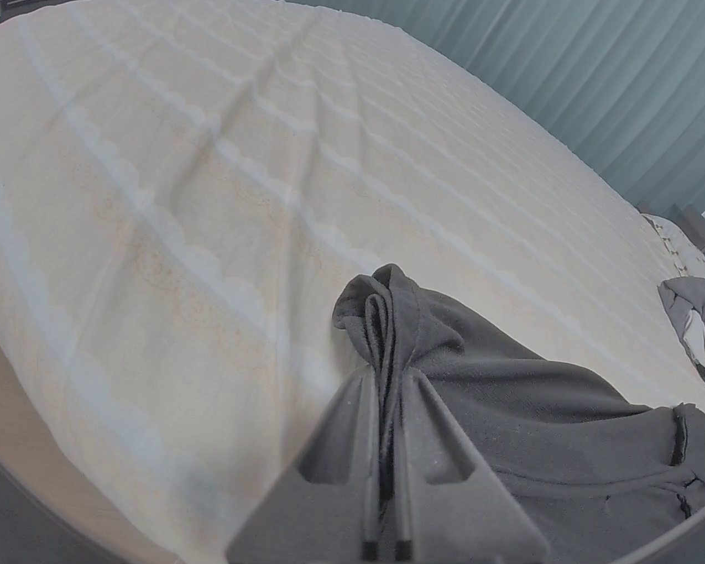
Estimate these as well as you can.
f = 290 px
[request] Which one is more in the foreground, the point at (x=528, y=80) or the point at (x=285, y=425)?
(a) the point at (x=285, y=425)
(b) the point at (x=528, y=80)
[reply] (a)
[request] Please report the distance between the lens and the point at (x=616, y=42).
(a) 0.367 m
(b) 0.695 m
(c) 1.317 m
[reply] (b)
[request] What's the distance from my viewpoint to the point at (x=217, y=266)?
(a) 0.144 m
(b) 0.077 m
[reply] (a)
